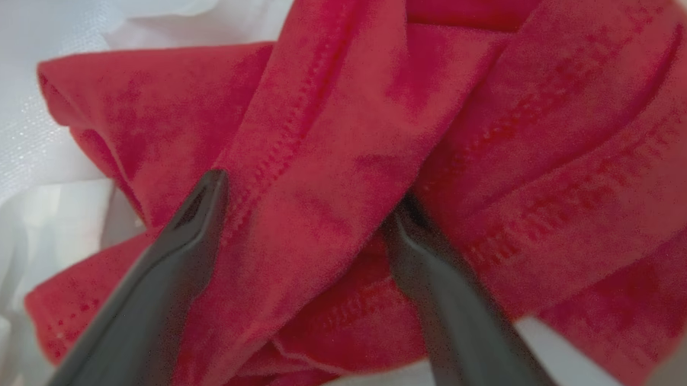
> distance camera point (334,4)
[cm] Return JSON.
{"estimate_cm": 9.3}
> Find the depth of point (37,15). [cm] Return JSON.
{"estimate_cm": 10.2}
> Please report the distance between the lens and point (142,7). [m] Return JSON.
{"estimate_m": 0.121}
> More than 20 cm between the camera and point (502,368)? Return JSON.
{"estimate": false}
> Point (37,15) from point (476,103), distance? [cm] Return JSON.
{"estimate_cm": 13.5}
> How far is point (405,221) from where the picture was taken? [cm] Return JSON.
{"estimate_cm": 8.8}
